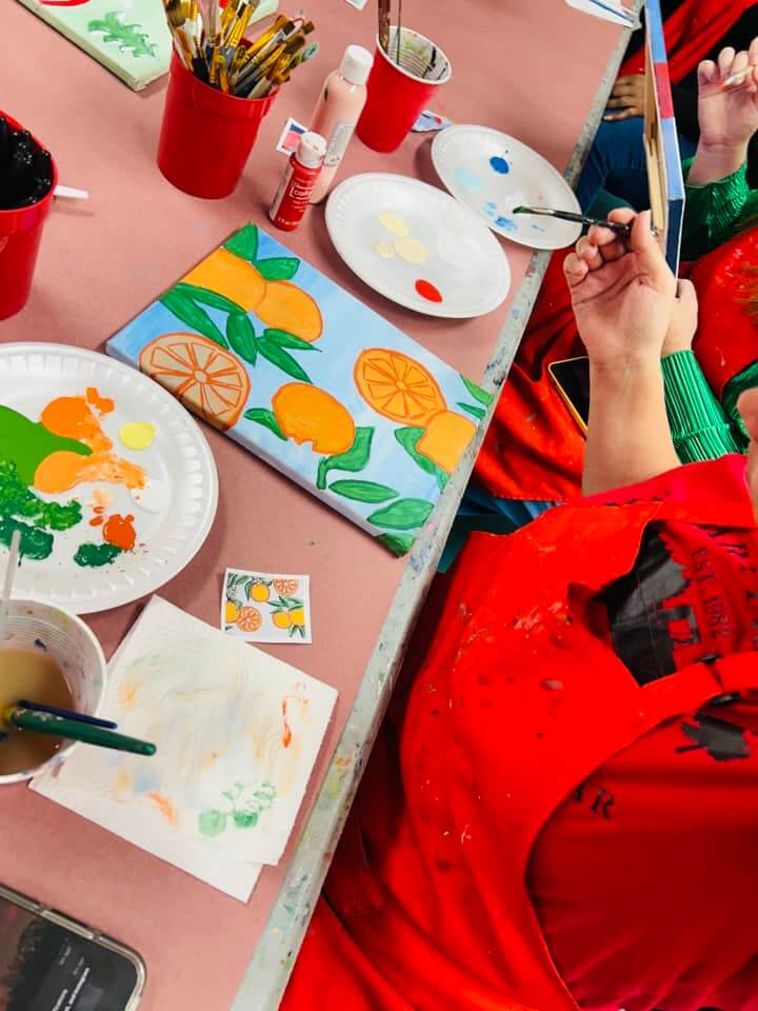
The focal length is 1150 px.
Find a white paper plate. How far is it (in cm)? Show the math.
Position in the image: (417, 245)
Edges: (333, 195), (505, 296)
Size in the image = √((505 - 333)² + (296 - 195)²) = 199 px
Real size ≈ 21.3 cm
Distance from the camera = focal length × real size / size in the image = 1150 × 21.3 / 199 = 123.1 cm
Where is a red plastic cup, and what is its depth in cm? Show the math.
Position in the image: (206, 134)
Edges: (175, 53), (211, 198)
Size in the image = √((211 - 175)² + (198 - 53)²) = 149 px
Real size ≈ 13.8 cm
Distance from the camera = focal length × real size / size in the image = 1150 × 13.8 / 149 = 106.5 cm
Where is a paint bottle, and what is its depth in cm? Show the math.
Position in the image: (340, 111)
Edges: (317, 201), (357, 45)
Size in the image = √((357 - 317)² + (201 - 45)²) = 161 px
Real size ≈ 15.5 cm
Distance from the camera = focal length × real size / size in the image = 1150 × 15.5 / 161 = 110.7 cm
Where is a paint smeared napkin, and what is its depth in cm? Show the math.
Position in the image: (202, 751)
Edges: (198, 877), (202, 622)
Size in the image = √((202 - 198)² + (877 - 622)²) = 255 px
Real size ≈ 18.7 cm
Distance from the camera = focal length × real size / size in the image = 1150 × 18.7 / 255 = 84.3 cm
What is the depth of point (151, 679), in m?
0.855
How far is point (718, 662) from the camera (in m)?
0.926
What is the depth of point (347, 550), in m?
0.977
